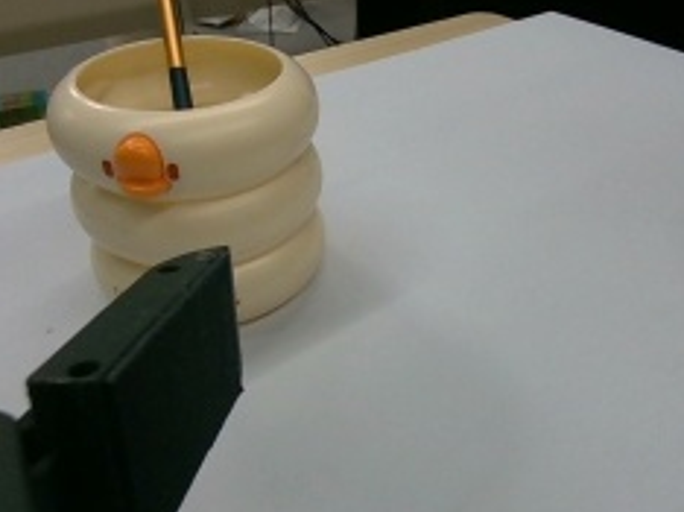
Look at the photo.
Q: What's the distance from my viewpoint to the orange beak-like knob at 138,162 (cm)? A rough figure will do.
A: Depth: 21 cm.
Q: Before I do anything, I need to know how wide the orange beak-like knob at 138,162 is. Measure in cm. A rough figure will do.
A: It's about 2 cm across.
